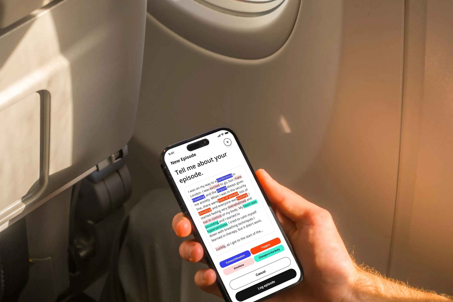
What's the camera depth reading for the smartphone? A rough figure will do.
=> around 0.67m
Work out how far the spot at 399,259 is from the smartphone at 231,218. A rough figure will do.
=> around 0.16m
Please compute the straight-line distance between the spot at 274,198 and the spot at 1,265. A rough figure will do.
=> around 0.23m
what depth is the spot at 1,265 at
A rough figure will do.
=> around 0.71m
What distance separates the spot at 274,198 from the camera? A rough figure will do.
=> around 0.69m
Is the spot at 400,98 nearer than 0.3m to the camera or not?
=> no
